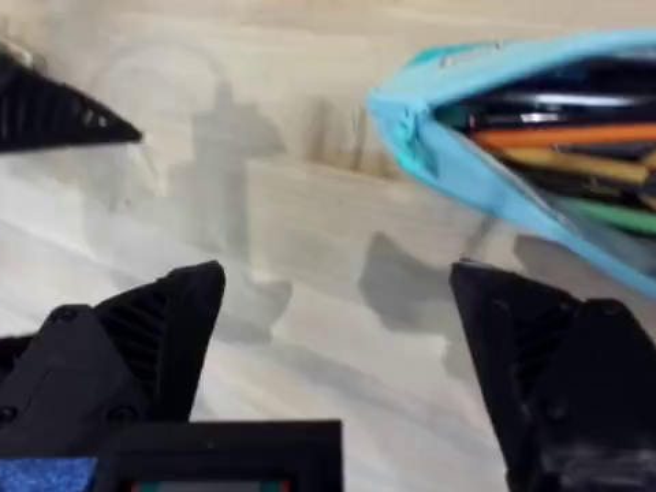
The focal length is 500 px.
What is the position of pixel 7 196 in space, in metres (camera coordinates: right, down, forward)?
(-0.345, -0.054, 0.541)

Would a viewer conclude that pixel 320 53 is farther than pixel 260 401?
No

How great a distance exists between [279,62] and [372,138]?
99mm

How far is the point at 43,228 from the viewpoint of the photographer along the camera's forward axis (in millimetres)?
517

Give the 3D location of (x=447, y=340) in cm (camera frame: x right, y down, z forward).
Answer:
(8.0, 6.3, 33.4)

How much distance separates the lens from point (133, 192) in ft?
1.499

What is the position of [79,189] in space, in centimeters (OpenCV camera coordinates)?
(-24.2, -5.5, 48.9)

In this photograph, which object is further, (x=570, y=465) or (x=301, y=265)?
(x=301, y=265)

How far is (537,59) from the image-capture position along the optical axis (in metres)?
0.215

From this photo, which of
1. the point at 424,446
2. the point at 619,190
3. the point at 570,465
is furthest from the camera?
the point at 424,446

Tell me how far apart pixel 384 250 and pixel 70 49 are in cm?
37.0

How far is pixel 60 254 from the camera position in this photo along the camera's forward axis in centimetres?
50.7

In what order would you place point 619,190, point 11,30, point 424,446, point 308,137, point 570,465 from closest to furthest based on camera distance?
point 570,465, point 619,190, point 424,446, point 308,137, point 11,30

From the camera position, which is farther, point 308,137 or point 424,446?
point 308,137

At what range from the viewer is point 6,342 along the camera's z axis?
0.257 metres

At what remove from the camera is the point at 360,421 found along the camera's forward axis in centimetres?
36.7

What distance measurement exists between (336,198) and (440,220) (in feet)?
0.256

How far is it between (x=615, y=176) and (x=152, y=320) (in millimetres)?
227

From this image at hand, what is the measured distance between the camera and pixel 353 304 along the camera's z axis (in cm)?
36.4

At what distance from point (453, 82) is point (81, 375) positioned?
19.8 centimetres

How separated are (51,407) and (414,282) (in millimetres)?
258

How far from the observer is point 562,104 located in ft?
0.839

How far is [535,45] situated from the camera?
0.756ft
